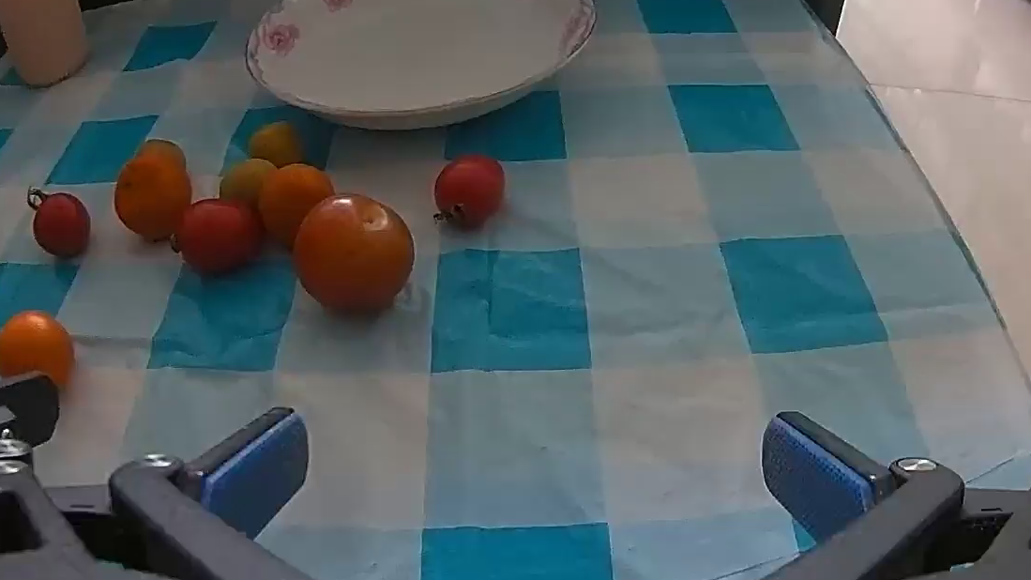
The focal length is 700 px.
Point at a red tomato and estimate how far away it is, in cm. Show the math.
Location: (471, 185)
Edge pixels: (469, 155), (469, 228)
Size in the image = 228 - 155 = 73 px
Physical size ≈ 3.0 cm
Distance = focal length · physical size / size in the image = 700 · 3.0 / 73 = 28.8 cm
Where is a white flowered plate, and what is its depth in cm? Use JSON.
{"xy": [424, 37], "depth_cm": 38.2}
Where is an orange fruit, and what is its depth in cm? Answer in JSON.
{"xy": [33, 342], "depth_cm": 20.7}
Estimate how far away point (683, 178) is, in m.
0.305
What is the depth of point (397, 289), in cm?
24.3
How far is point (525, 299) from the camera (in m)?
0.258
